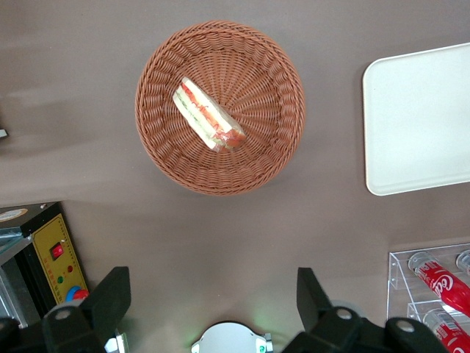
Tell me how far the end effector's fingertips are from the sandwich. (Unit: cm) roughly 32.2 centimetres
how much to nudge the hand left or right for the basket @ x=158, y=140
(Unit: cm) left: 13.0 centimetres
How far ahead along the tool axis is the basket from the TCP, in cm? roughly 38.1 centimetres
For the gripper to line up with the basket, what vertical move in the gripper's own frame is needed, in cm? up: 6.4 centimetres
